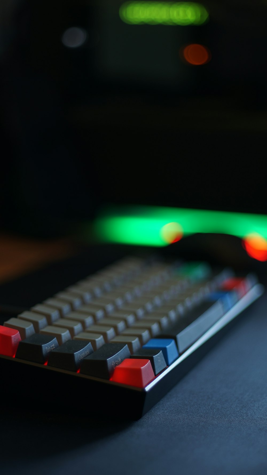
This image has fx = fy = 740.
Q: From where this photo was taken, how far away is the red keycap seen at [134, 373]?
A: Approx. 38 cm
